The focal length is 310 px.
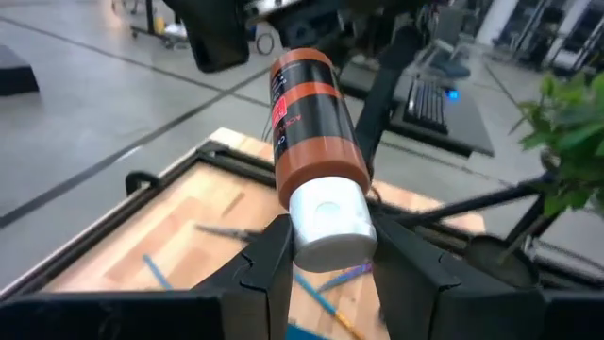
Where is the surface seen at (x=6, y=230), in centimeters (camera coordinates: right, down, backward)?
(-143.1, 27.8, -145.2)

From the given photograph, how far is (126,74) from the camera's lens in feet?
10.179

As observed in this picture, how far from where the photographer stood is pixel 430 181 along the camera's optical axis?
249.4 cm

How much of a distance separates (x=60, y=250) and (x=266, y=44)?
4.835 meters

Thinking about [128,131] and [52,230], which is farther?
[128,131]

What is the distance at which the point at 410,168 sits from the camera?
2616 millimetres

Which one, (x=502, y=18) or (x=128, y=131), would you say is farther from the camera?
(x=502, y=18)

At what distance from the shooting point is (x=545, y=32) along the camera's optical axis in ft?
16.829

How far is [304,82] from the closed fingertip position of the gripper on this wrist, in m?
0.068

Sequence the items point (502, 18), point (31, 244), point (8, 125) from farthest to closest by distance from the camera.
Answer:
point (502, 18), point (8, 125), point (31, 244)

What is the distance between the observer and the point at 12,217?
151.7 cm

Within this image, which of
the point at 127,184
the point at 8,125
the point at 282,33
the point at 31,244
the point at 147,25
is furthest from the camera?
the point at 147,25

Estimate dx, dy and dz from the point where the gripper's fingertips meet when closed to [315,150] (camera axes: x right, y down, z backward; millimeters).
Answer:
(-6, -27, -1)

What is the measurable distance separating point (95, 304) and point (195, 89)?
134.40 inches

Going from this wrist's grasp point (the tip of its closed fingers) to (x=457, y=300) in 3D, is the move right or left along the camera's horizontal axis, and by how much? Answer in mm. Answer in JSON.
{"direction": "right", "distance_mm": 17}

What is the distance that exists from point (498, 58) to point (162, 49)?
551.4 centimetres

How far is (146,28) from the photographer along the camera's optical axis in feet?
13.293

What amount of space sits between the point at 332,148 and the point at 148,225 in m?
0.561

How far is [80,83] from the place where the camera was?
276.8 centimetres

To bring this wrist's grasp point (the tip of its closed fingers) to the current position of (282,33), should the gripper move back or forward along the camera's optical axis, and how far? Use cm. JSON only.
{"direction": "forward", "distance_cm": 11.8}

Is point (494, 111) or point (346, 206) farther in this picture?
point (494, 111)

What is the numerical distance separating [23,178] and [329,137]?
229.8cm

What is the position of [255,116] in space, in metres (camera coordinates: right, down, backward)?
(-0.469, -0.537, -2.915)

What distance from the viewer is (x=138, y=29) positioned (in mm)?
4056

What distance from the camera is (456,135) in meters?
1.034

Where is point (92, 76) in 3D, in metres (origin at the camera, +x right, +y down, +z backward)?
(-2.040, -0.925, -2.914)

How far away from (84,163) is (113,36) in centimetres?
278.9
